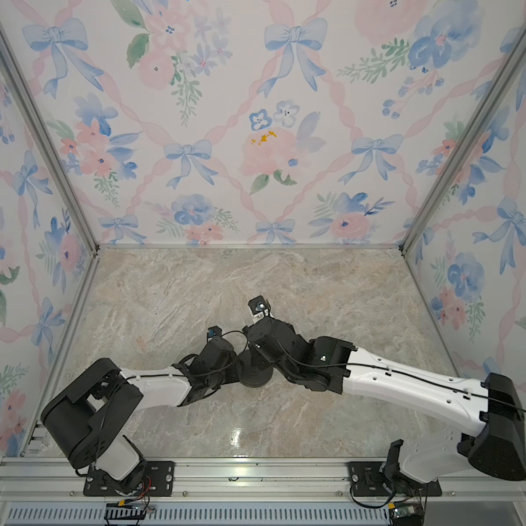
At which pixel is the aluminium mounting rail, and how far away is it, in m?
(288, 493), 0.750 m
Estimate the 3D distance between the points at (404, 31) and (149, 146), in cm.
69.6
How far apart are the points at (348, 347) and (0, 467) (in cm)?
84.6
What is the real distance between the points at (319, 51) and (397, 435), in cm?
96.1
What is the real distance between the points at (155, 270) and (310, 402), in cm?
66.3
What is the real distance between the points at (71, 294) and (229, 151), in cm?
72.4
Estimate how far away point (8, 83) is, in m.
0.796
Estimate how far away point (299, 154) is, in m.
0.992
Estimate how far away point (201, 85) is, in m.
0.846
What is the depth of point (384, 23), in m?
0.744
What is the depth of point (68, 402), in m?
0.470
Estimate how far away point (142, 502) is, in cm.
71.7
